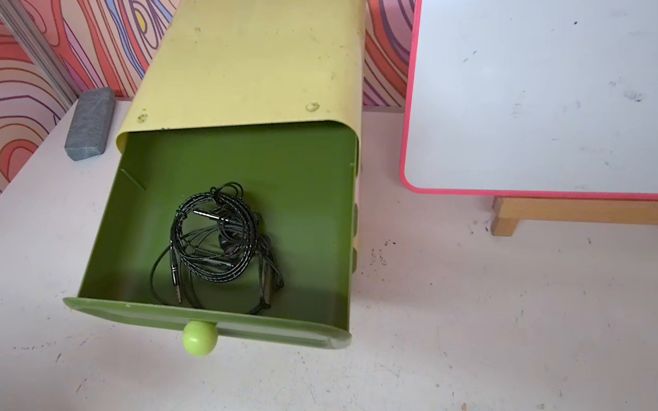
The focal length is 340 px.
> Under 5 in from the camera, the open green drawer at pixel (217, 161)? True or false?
False
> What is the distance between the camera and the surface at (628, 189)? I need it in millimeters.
It's about 401 mm away.
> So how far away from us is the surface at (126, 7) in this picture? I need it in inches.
I'd say 22.8 in.
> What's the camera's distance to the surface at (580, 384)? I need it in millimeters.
The camera is 348 mm from the surface at (580, 384).
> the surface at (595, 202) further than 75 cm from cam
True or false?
False
